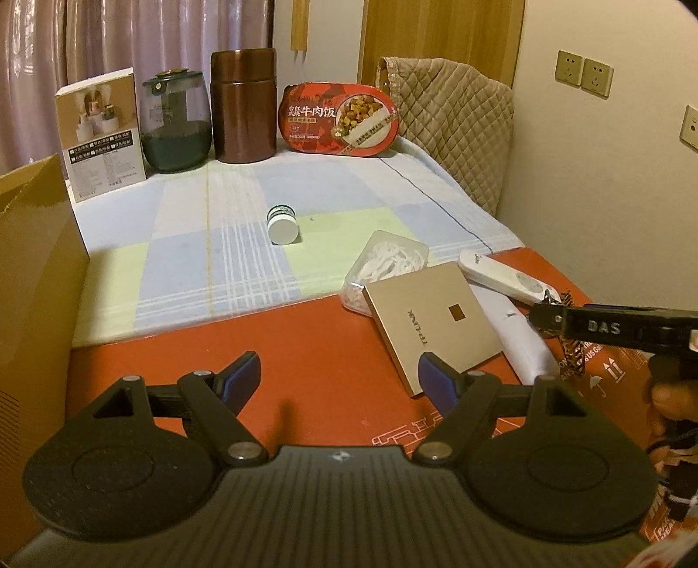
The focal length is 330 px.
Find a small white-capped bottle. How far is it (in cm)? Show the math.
Pixel: (282, 225)
Edge pixels: (266, 228), (296, 222)
Span in the image = √((296 - 266)² + (228 - 222)²) = 31 px
Real span ≈ 3.1 cm
Depth = focal length × real span / span in the image = 330 × 3.1 / 31 = 33.0 cm
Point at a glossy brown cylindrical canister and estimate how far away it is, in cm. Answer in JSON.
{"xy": [244, 104], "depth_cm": 45.0}
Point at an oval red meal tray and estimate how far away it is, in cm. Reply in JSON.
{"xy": [340, 119], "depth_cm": 51.9}
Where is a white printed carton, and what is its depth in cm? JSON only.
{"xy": [102, 131], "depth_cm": 35.3}
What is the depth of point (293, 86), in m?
0.499
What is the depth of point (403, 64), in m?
0.551
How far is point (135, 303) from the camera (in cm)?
24.9
